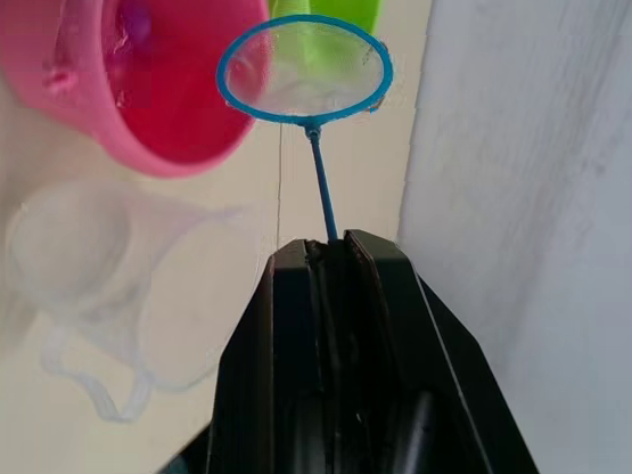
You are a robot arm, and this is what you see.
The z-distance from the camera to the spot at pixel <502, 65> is 66.8cm.
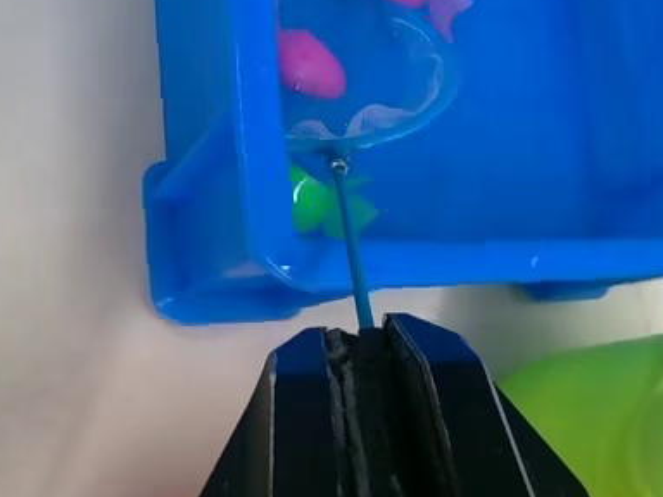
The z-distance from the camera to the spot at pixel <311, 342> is 8.1cm.
